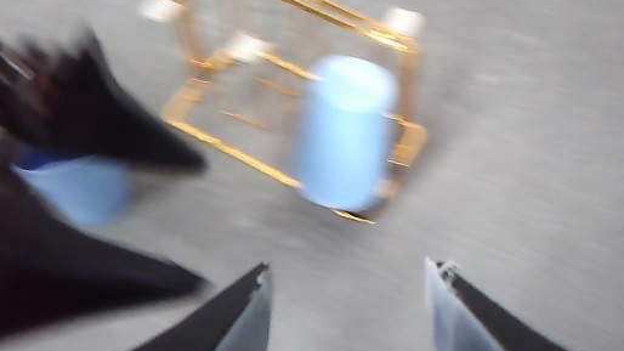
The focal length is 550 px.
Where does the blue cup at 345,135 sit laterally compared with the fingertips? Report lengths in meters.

0.009m left

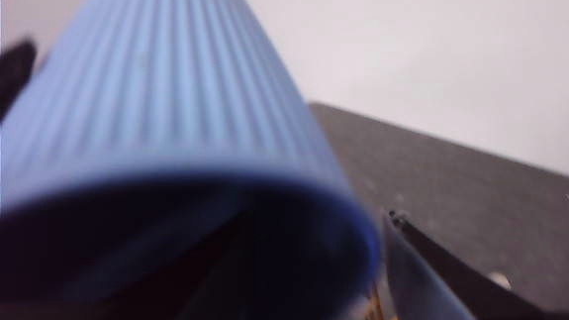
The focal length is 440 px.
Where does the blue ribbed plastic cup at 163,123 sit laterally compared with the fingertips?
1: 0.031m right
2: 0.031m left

2: 0.031m left

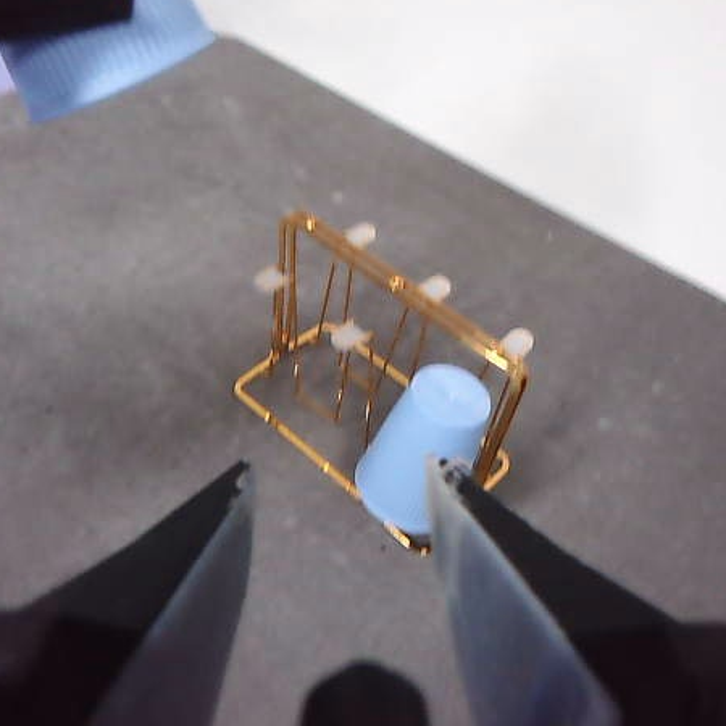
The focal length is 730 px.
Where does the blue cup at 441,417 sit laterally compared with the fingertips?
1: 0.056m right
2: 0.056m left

1: 0.056m right

